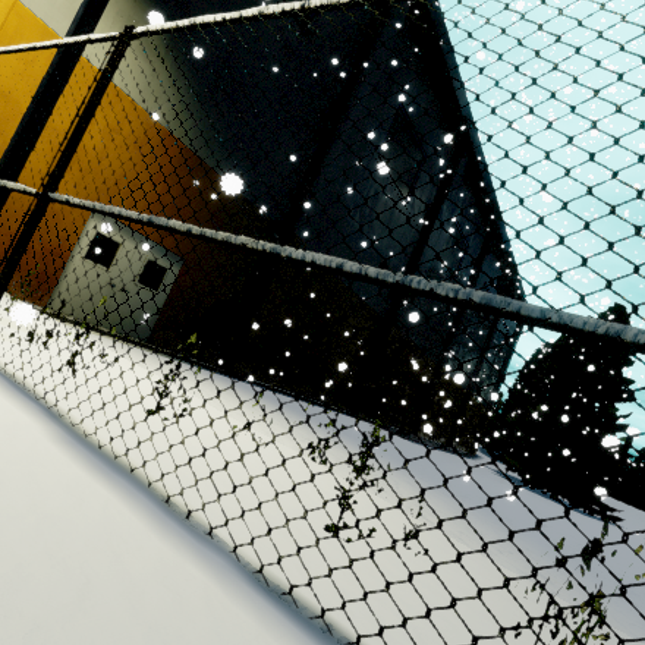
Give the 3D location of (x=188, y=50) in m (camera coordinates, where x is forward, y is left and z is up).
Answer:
(11.17, 3.23, 6.54)

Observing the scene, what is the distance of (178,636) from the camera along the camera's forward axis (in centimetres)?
135

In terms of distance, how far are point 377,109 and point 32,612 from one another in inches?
770

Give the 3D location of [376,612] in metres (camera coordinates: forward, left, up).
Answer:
(2.08, -0.23, -1.28)

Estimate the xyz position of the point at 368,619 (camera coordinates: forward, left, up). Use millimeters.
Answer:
(1983, -192, -1249)

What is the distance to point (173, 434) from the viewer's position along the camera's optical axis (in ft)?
11.9

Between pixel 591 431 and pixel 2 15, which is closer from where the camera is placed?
pixel 2 15

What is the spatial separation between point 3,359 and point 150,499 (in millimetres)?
2334

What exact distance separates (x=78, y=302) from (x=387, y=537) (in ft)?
32.4

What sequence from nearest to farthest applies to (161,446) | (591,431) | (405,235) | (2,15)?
1. (161,446)
2. (2,15)
3. (405,235)
4. (591,431)

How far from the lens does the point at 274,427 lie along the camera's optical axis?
7723mm

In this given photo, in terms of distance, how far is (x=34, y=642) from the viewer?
1092mm

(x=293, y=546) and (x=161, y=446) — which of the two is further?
(x=161, y=446)

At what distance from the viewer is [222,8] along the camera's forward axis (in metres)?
11.6

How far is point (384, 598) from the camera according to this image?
2.24 meters

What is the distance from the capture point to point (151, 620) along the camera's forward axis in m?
1.38

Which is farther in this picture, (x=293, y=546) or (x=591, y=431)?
(x=591, y=431)

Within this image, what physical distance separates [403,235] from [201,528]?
22105 millimetres

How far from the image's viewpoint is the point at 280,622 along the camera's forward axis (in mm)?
1652

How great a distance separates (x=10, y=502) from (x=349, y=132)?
54.4 ft

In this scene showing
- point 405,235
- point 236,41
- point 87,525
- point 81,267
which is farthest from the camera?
point 405,235

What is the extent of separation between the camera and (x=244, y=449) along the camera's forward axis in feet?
13.7

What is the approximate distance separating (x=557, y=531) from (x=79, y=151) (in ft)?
43.3
